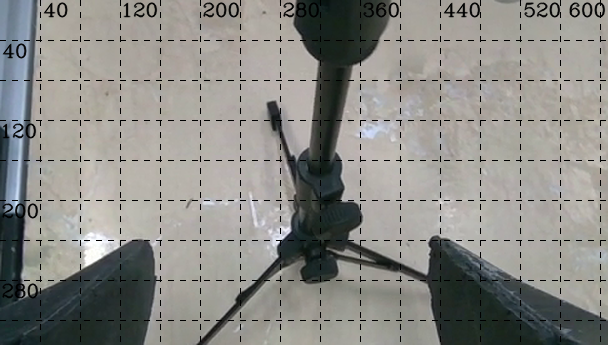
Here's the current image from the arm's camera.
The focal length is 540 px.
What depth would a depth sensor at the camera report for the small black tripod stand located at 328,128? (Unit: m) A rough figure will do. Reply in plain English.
Somewhere near 0.19 m.
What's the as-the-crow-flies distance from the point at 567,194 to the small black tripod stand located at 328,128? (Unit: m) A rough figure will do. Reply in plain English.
Looks like 0.28 m.
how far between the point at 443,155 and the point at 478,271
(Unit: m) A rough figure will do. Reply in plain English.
That's roughly 0.30 m.
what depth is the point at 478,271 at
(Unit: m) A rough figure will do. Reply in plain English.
I'd estimate 0.11 m.
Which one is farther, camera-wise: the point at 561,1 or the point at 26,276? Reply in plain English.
Probably the point at 561,1.
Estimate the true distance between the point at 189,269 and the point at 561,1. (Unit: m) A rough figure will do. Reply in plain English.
Approximately 0.37 m.
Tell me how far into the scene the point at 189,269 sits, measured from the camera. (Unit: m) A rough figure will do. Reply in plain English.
0.37 m from the camera.
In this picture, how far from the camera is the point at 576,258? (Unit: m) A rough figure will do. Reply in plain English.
About 0.38 m.
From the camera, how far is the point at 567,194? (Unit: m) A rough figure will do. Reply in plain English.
It's about 0.40 m away.
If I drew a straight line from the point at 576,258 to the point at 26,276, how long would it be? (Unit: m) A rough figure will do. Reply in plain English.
About 0.38 m apart.
